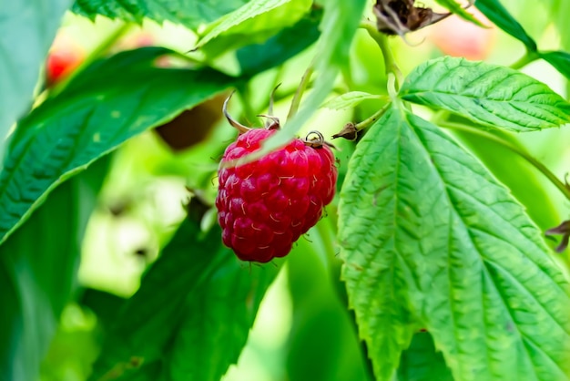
the blurred red berry at (463, 37) how wide
In millimeters, please.
18
the ripe red raspberry at (272, 195) how wide
In millimeters, please.
22
Which of the two, the blurred red berry at (463, 37) or the ripe red raspberry at (272, 195), is further from the camera?
blurred red berry
